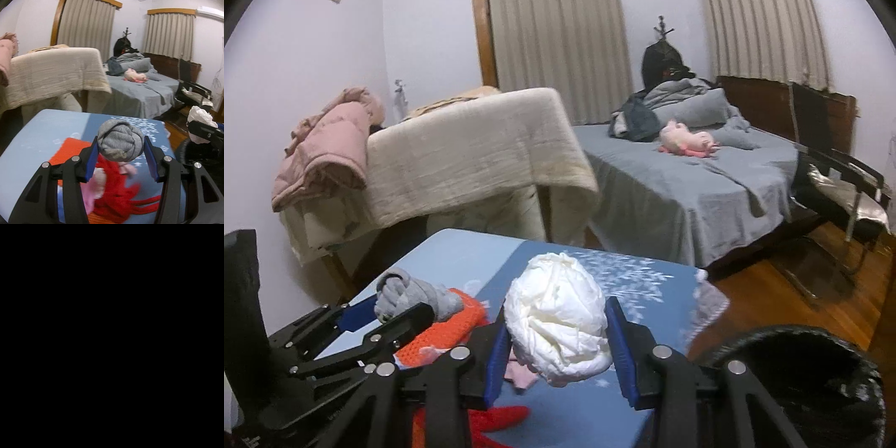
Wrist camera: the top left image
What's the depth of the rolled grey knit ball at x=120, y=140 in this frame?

10.1cm

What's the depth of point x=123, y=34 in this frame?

257.1cm

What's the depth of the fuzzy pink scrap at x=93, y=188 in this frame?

15.5cm

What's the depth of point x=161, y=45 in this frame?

226.7cm

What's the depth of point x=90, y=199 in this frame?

12.9cm

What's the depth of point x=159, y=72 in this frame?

258.0cm

